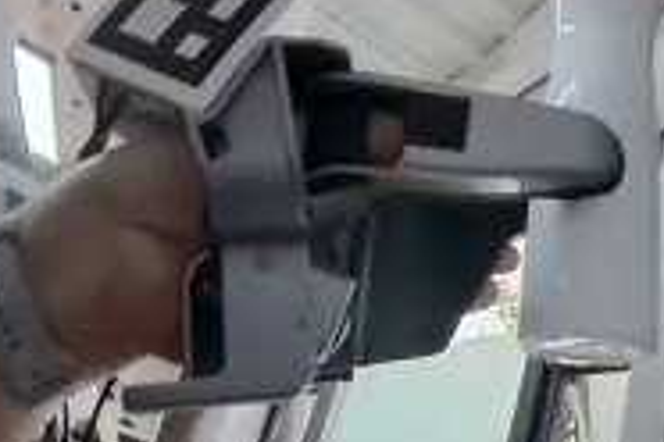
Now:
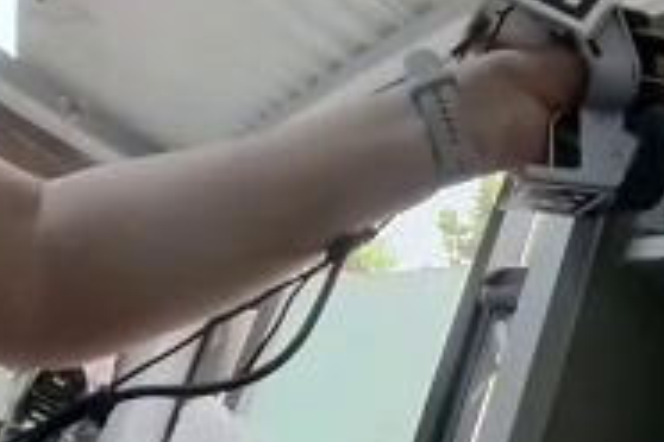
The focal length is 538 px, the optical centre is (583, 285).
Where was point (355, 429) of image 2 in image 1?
out of view
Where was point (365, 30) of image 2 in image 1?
hidden
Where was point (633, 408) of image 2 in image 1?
out of view
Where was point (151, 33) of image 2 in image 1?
hidden
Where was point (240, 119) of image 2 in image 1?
hidden
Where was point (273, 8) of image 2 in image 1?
hidden
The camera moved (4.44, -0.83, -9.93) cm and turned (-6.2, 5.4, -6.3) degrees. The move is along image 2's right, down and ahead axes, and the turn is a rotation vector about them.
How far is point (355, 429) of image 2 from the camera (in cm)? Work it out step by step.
Same point in image 1: out of view, so can't triangulate
Depth ≈ 176.2 cm
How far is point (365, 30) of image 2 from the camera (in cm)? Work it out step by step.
Same point in image 1: hidden, so can't triangulate
Depth ≈ 208.5 cm
